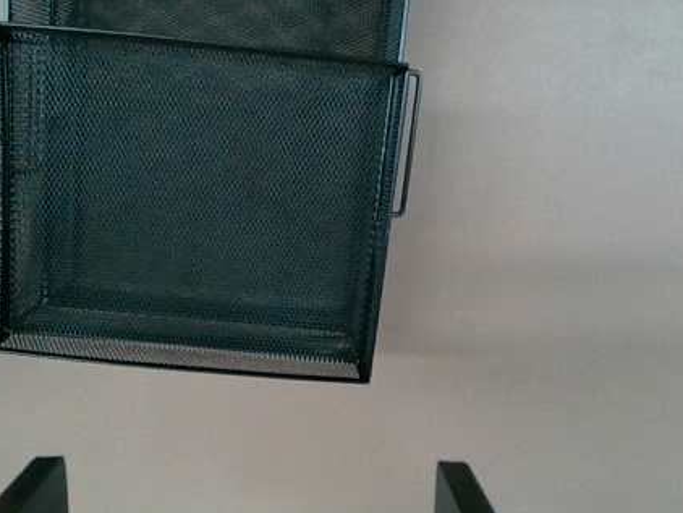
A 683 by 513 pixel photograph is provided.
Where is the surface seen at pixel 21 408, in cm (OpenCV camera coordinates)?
(-28.7, 13.7, 54.4)

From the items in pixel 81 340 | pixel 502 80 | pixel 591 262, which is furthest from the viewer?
pixel 591 262

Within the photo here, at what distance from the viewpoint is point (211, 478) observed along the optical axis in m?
0.571

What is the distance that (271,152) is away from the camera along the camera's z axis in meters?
0.468

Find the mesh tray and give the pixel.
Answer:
[199, 180]

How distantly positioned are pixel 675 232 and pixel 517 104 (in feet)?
0.590

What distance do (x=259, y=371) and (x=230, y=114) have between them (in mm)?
170

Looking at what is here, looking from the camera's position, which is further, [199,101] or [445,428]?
[445,428]

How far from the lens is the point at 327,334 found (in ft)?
1.577

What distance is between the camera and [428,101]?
1.692ft

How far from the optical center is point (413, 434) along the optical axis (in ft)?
1.891

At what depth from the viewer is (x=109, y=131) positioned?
45.2cm

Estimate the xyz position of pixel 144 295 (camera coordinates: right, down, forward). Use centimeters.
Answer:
(-16.5, 3.2, 51.4)

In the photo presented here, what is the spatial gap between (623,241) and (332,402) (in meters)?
0.289

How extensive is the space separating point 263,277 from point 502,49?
0.881 feet

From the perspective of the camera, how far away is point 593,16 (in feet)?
1.679

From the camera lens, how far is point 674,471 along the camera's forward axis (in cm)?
60.3

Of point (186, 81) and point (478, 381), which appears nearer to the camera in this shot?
point (186, 81)
